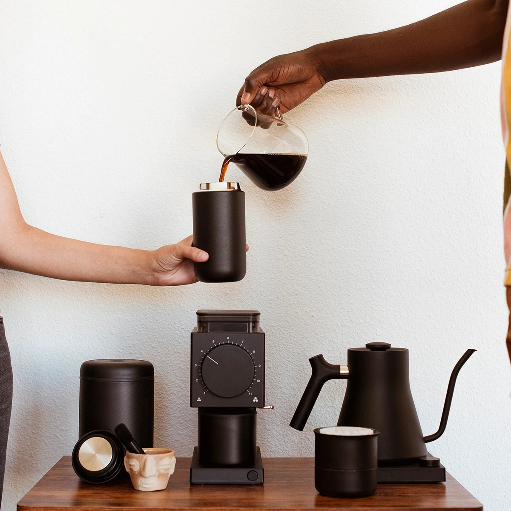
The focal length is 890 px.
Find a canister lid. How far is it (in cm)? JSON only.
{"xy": [117, 369], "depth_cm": 128.2}
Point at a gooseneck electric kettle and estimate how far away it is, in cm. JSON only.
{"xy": [378, 398], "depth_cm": 124.4}
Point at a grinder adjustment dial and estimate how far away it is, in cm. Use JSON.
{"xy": [227, 370], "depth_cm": 123.3}
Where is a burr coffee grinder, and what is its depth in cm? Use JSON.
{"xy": [227, 396], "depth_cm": 123.1}
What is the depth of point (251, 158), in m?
1.27
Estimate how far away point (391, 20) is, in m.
1.52
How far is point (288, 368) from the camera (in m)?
1.52
